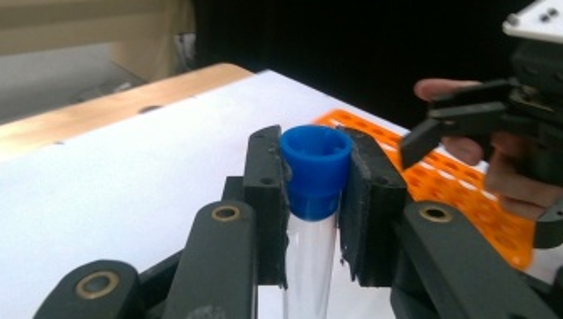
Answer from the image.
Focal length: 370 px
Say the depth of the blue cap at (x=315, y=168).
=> Roughly 9.2 cm
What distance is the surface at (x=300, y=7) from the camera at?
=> Roughly 129.4 cm
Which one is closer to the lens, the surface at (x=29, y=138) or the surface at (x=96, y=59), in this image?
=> The surface at (x=29, y=138)
